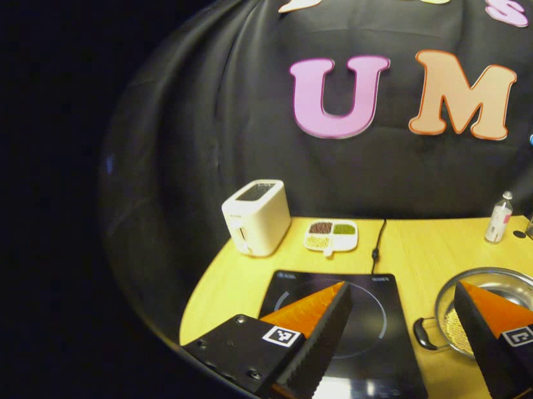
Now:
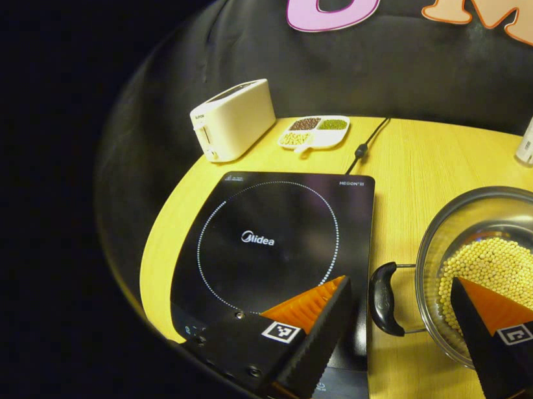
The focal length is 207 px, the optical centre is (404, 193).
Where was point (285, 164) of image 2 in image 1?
[316, 263]
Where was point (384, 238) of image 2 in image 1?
[408, 312]
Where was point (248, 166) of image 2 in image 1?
[284, 263]
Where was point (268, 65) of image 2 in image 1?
[279, 161]
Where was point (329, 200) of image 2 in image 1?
[374, 293]
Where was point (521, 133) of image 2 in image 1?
[488, 217]
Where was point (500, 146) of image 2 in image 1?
[472, 232]
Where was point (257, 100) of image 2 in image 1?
[279, 203]
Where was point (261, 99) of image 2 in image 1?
[282, 201]
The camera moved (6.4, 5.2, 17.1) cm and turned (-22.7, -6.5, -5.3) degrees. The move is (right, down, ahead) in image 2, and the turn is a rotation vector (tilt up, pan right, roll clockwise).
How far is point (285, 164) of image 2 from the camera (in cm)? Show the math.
Same point in image 1: (316, 263)
Lens distortion: too large to triangulate
Depth by eye ~ 37.4 cm
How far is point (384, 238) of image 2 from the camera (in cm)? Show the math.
Same point in image 1: (408, 312)
Lens distortion: too large to triangulate
Depth by eye ~ 28.2 cm
